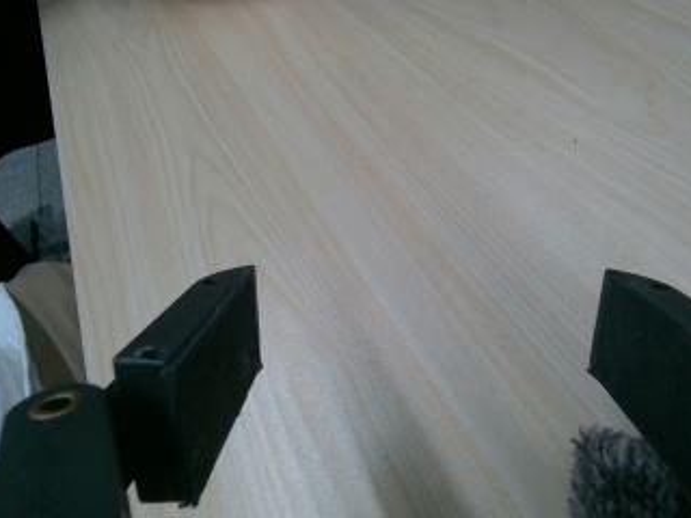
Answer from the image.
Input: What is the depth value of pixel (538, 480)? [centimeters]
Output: 12
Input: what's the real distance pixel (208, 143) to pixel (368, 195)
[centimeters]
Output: 10
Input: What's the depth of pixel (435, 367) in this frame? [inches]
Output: 6
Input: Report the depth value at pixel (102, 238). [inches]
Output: 9
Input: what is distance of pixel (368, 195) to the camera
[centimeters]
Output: 19
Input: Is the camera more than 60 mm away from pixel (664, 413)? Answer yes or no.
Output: Yes.
